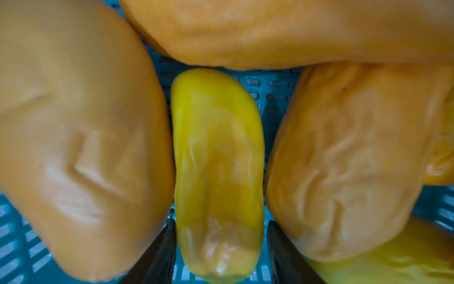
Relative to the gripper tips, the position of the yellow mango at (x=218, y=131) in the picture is higher.
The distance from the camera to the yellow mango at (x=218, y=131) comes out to 7 cm.
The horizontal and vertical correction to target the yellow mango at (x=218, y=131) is 0 cm left and 6 cm up.
